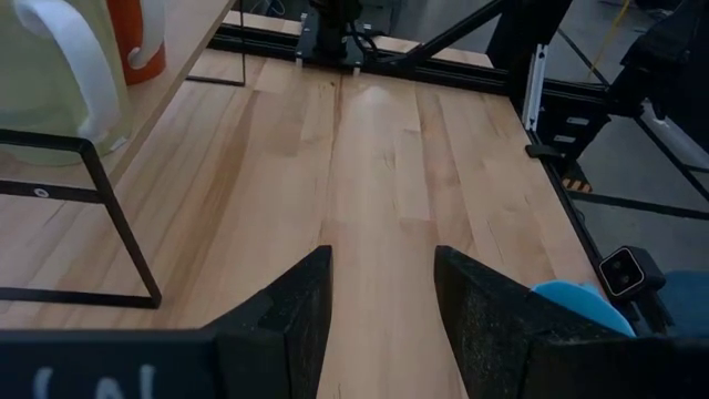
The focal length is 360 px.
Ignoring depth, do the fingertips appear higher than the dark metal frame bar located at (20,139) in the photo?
No.

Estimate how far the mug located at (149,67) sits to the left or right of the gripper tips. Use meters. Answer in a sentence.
To line the gripper up with the mug located at (149,67), it needs to move 0.186 meters left.

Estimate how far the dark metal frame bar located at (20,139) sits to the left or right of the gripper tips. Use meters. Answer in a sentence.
To line the gripper up with the dark metal frame bar located at (20,139), it needs to move 0.196 meters left.

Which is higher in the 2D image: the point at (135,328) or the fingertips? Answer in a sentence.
In the 2D image, the fingertips appear higher than the point at (135,328).

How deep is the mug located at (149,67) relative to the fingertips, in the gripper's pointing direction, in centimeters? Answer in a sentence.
Moving straight along its axis, the tool tip reaches the level of the mug located at (149,67) after 22.4 centimeters.

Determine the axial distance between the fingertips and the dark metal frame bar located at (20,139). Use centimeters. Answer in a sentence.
Along the tool axis, the dark metal frame bar located at (20,139) sits beyond the tool tip by 9.9 centimeters.

